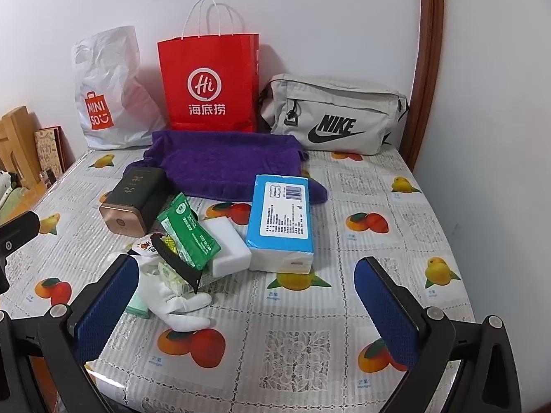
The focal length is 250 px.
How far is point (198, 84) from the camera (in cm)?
57.3
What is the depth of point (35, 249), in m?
0.35
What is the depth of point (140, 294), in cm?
28.6
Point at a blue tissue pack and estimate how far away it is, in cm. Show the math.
Position in the image: (279, 235)
Endpoints: (249, 222), (310, 226)
Span in pixels = √((310 - 249)² + (226 - 222)²) = 61 px
Real span ≈ 8.5 cm
Depth = focal length × real span / span in pixels = 250 × 8.5 / 61 = 34.8 cm
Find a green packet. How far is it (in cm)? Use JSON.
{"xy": [196, 247], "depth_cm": 30.2}
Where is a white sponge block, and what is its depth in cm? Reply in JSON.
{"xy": [233, 258], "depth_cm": 29.2}
